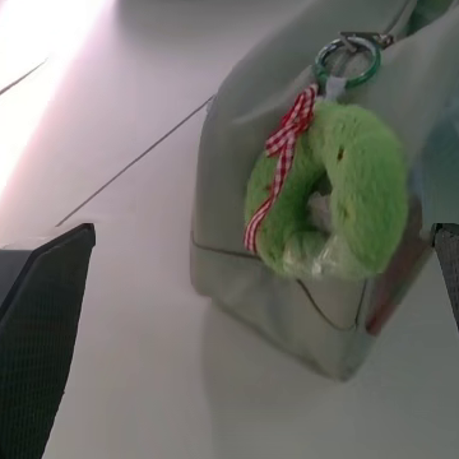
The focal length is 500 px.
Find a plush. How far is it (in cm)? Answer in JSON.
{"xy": [349, 151], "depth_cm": 13.1}
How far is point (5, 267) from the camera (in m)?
0.074
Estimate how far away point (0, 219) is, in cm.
32.5
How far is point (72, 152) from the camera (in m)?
0.364
